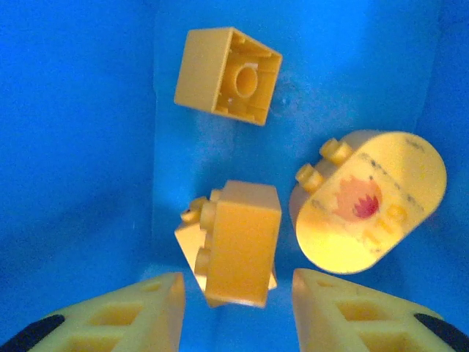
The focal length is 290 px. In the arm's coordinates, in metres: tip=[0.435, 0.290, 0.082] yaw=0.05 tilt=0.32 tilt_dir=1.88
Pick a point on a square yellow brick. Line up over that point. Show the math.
Square yellow brick: pixel (229, 73)
Going straight down, the gripper lands at: (238, 284)
Gap right in the image: about -0.005 m
Gap up in the image: about 0.073 m
Image right, in the arm's axes = (cos(yaw), sin(yaw)) = (cos(0.05), sin(0.05)) = (0.999, 0.050)
Image up, in the arm's axes = (-sin(yaw), cos(yaw)) = (-0.050, 0.999)
Move = gap right * image right + gap up * image up = -0.005 * (0.999, 0.050) + 0.073 * (-0.050, 0.999) = (-0.009, 0.073) m
Target = tip + move = (0.435, 0.290) + (-0.009, 0.073) = (0.426, 0.363) m
Length of the move = sqrt((-0.009)^2 + 0.073^2) = 0.074 m
Lined up before the move (within 0.02 m)? 0.074 >= 0.02, so no
